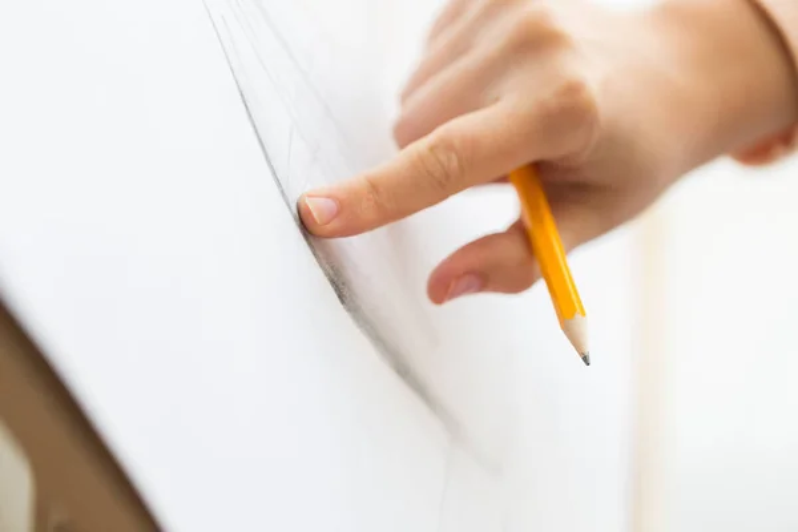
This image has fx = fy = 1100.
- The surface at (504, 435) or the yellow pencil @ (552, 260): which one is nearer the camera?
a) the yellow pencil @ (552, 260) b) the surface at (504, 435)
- a
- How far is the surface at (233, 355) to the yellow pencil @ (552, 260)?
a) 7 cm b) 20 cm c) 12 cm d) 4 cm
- c
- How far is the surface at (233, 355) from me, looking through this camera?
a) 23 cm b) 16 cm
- a
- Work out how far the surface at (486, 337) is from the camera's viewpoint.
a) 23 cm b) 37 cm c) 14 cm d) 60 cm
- b
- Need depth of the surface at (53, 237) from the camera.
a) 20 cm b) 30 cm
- a
